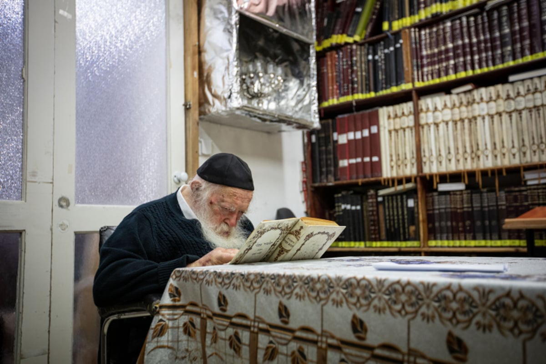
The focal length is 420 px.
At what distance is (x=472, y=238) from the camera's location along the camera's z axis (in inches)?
98.4

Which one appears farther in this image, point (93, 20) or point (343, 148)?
point (343, 148)

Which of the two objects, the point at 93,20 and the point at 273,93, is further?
the point at 273,93

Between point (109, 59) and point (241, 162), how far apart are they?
117cm

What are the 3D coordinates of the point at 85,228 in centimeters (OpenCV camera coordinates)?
(-94, 23, 209)

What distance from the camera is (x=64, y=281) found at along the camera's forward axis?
6.52 feet

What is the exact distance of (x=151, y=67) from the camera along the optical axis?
253cm

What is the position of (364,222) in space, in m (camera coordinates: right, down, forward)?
(0.64, 0.28, 2.92)

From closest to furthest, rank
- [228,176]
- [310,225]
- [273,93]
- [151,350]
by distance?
[151,350]
[310,225]
[228,176]
[273,93]

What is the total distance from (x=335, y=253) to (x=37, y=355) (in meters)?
2.00

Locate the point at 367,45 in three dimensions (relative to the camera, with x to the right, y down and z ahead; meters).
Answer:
(0.68, -0.98, 3.00)

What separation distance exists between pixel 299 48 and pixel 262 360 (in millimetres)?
2571

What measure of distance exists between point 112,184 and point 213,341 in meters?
1.53

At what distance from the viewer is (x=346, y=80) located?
3.04 m

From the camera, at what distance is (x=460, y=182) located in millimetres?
2734

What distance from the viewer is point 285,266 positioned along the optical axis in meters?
1.05

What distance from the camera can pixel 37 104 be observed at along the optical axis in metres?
1.94

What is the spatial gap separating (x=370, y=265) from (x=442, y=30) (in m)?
2.15

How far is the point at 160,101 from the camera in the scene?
8.36 ft

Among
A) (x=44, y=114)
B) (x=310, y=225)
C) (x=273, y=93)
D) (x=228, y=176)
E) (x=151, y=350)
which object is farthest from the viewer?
(x=273, y=93)

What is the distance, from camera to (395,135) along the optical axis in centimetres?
281

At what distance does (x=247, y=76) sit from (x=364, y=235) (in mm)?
1341

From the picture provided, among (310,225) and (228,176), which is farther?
(228,176)
